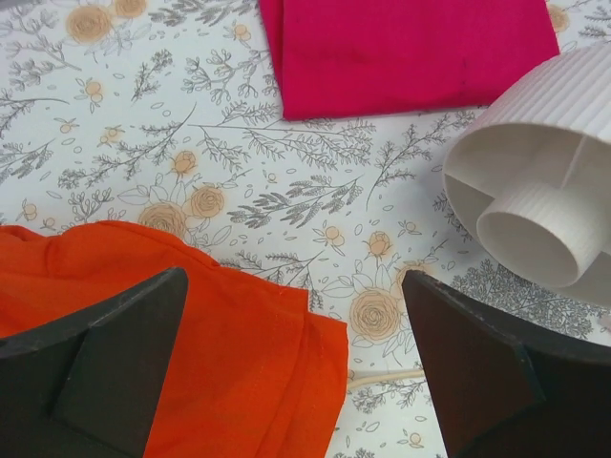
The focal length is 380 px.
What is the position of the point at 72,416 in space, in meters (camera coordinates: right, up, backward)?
(-0.046, -0.038, -0.076)

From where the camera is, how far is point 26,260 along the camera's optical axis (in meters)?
0.24

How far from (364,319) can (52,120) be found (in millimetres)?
306

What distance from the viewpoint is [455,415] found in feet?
0.34

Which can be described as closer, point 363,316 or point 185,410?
point 185,410

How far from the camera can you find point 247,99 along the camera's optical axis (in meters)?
0.32

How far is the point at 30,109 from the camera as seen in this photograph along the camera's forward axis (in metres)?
0.32

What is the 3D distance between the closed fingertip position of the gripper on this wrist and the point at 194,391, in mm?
128

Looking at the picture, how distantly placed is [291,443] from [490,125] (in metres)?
0.23

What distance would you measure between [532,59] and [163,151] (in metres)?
0.32

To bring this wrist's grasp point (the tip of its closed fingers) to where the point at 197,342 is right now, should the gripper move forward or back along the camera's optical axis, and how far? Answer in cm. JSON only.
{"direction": "forward", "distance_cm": 9.2}

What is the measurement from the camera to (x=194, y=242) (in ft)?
0.97

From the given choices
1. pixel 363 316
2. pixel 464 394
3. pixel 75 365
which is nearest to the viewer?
pixel 75 365

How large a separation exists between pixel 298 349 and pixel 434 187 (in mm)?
172

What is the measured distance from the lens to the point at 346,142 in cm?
31.5

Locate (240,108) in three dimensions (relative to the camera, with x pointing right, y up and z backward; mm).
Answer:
(-49, 106, -319)

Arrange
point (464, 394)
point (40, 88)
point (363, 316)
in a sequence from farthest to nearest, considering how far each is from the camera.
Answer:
point (40, 88) > point (363, 316) > point (464, 394)

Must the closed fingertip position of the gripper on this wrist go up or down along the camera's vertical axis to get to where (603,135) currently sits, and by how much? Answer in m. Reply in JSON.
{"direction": "up", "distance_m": 0.061}

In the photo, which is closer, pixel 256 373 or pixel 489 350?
pixel 489 350

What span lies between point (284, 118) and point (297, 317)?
0.17m

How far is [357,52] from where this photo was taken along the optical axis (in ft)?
1.02

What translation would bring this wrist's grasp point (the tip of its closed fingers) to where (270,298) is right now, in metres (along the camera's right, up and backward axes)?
(-0.018, -0.029, -0.120)

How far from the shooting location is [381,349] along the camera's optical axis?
28.2 centimetres

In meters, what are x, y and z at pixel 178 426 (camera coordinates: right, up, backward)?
(-0.074, -0.120, -0.230)

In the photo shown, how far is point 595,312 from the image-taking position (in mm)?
292

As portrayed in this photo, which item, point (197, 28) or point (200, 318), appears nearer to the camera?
point (200, 318)

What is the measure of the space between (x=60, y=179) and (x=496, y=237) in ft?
1.09
